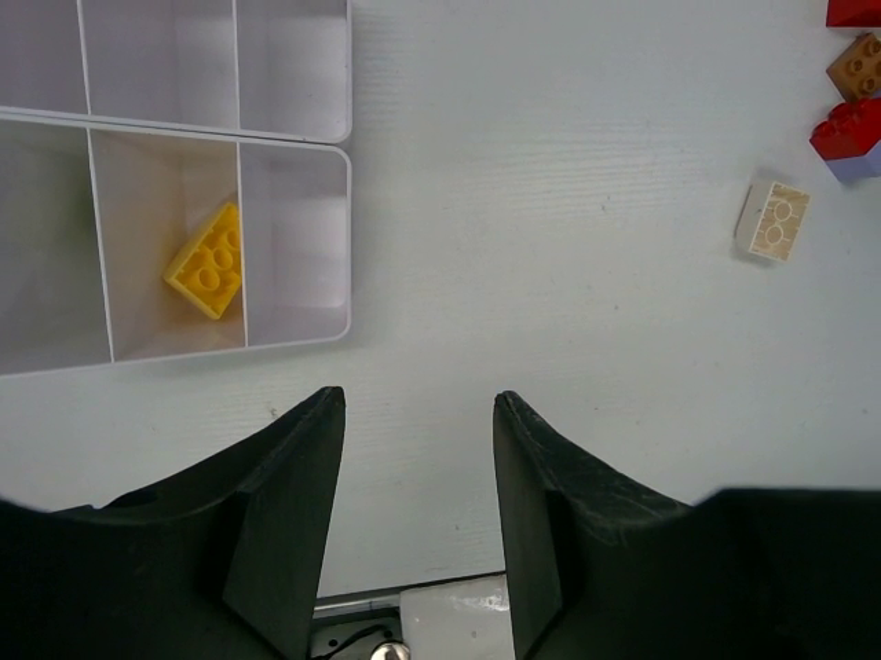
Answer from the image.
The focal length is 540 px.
Where does the yellow brick at pixel (207, 259) sit, left or right, with respect to the gripper?
Answer: Left.
Guess how far the yellow brick at pixel (207, 259) is from the lens. No need to be exact. Say it as you would aloud.
Answer: Twenty-nine centimetres.
